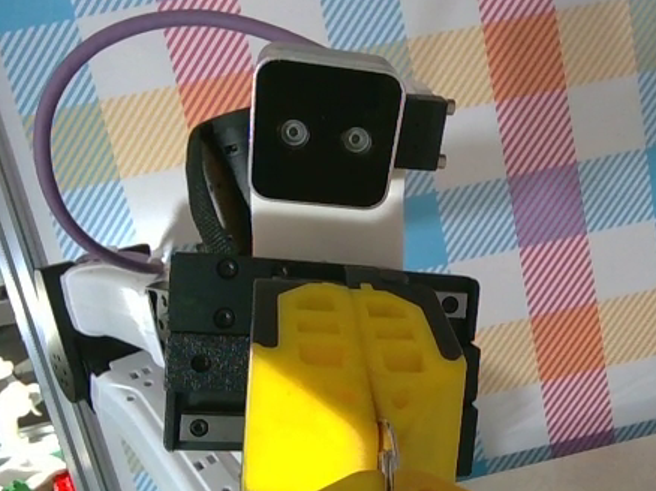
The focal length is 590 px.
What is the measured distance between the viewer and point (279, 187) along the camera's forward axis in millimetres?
185

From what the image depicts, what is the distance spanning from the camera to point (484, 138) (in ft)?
2.237

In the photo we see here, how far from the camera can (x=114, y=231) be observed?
0.699 m

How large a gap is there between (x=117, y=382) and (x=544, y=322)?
0.493 meters

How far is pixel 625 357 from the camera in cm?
71.2

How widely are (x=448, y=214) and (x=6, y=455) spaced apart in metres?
0.908

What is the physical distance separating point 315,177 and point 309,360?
0.235 ft

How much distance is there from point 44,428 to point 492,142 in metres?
0.977

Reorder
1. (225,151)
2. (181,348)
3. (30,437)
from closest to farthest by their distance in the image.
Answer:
(181,348)
(225,151)
(30,437)

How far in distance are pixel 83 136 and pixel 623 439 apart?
757 mm

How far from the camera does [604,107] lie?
67.8cm

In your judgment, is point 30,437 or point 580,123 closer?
point 580,123

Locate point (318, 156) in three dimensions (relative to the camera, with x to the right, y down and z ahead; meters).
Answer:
(-0.003, -0.027, 0.180)

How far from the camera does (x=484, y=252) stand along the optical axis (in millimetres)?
697

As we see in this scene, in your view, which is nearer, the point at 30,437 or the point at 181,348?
the point at 181,348

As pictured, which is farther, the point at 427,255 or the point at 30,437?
the point at 30,437

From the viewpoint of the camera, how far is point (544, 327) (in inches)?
27.84

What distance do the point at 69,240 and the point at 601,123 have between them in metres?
0.633

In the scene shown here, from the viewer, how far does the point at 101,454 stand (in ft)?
2.346

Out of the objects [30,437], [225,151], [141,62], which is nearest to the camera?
[225,151]

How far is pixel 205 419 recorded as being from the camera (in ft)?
0.611

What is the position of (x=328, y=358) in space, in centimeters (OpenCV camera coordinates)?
(0.0, 2.5, 12.8)

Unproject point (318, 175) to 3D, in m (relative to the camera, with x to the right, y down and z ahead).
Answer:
(-0.003, -0.021, 0.183)
